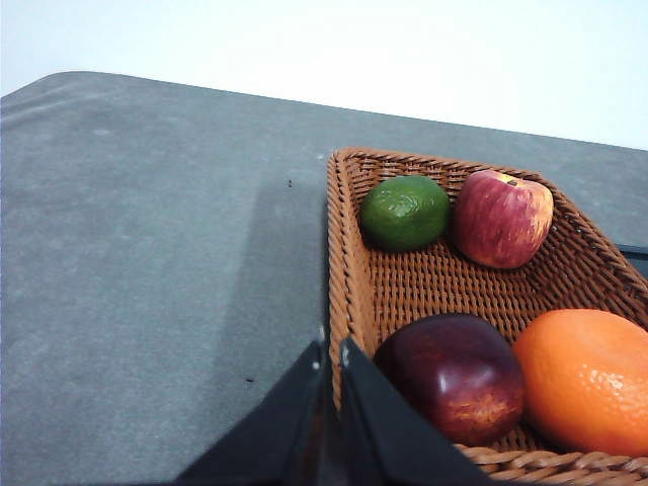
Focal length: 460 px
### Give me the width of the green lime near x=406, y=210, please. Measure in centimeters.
About 7.0 centimeters across.

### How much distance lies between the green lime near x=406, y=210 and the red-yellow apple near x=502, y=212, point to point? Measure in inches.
Around 2.7 inches, point to point.

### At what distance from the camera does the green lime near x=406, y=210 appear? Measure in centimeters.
Looks like 33.6 centimeters.

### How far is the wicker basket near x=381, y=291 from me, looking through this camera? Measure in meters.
0.322 meters, roughly.

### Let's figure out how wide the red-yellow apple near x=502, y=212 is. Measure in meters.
Just about 0.068 meters.

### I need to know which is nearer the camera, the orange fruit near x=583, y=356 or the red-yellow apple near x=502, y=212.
That would be the orange fruit.

